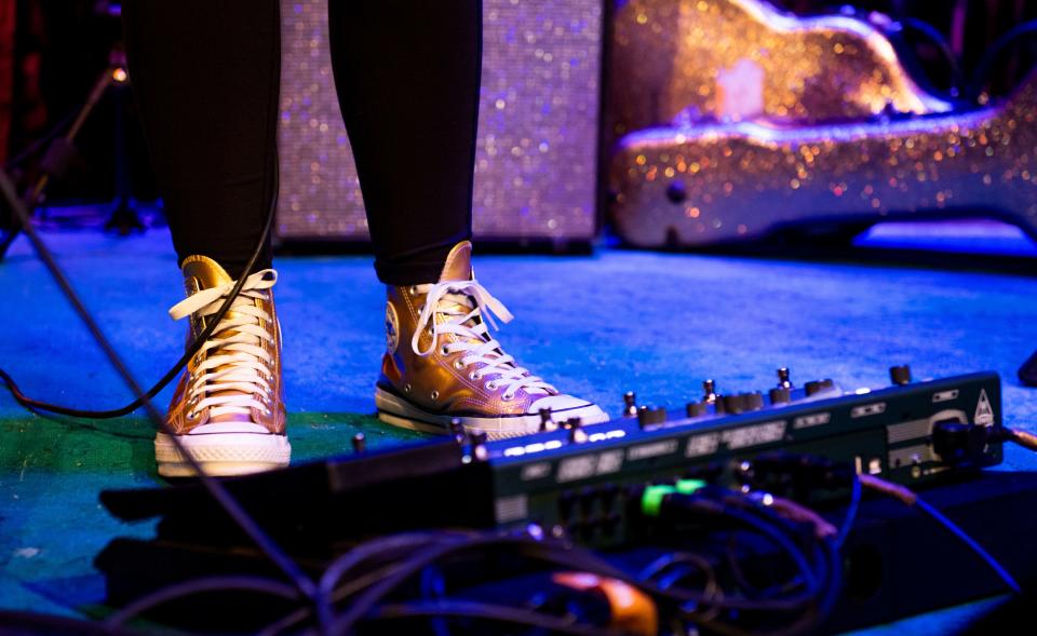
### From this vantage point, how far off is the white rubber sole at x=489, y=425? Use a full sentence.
Looking through the camera, the white rubber sole at x=489, y=425 is about 1.70 m away.

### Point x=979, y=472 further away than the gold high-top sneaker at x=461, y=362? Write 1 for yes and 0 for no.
0

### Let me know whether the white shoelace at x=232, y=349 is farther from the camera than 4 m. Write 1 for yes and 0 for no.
0

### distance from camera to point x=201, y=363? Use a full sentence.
Judging by eye, point x=201, y=363 is 1.64 m from the camera.

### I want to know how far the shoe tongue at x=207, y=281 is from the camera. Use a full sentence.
In this image, the depth of the shoe tongue at x=207, y=281 is roughly 1.66 m.

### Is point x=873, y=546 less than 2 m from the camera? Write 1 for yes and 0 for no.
1

